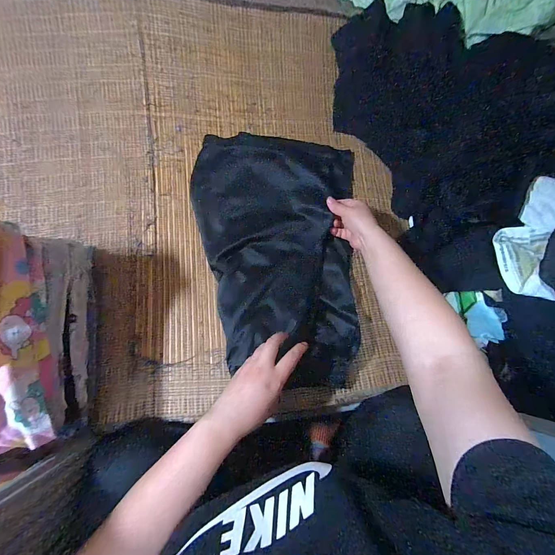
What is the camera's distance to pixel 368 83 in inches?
21.84

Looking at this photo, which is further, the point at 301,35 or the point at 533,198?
the point at 301,35

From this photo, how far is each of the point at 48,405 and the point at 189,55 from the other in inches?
23.43

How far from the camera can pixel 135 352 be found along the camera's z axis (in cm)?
43.0

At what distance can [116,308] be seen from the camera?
1.455ft

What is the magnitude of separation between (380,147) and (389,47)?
7.74 inches

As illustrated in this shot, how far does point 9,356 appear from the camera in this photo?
0.912 ft

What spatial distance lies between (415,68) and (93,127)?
0.623 metres

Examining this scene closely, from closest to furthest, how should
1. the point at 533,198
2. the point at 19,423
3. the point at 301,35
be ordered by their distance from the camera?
the point at 19,423
the point at 533,198
the point at 301,35

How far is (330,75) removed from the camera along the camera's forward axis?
0.558m

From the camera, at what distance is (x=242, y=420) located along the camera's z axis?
332mm

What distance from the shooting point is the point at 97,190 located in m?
0.478

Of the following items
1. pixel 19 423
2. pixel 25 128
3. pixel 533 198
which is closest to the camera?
pixel 19 423

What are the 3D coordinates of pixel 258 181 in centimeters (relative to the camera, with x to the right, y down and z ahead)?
(-3.5, -17.8, 51.1)

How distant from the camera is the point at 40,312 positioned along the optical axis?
31.8 cm

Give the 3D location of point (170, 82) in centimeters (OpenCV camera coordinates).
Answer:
(-19.7, -36.1, 50.8)

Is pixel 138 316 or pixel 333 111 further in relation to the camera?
pixel 333 111

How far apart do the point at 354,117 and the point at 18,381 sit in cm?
67.3

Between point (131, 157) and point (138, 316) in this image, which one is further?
point (131, 157)

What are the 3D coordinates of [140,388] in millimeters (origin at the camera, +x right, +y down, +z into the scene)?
(-204, 167, 413)

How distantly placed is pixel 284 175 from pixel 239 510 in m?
0.488

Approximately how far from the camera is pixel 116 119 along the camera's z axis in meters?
0.496

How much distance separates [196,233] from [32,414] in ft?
1.058
